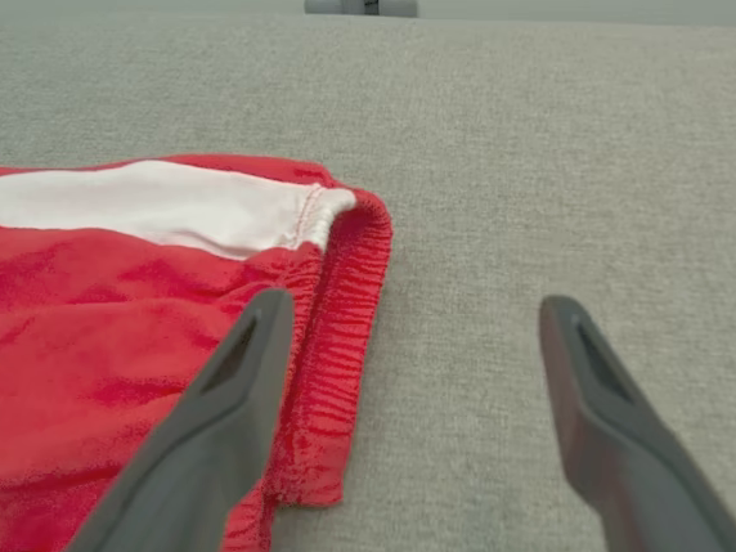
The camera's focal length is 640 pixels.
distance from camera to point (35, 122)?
11.7 inches
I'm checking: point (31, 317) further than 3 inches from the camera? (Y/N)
Y
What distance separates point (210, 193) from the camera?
8.3 inches
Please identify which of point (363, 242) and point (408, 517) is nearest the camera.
point (408, 517)
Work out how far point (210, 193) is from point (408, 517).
4.7 inches
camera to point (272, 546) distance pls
6.4 inches
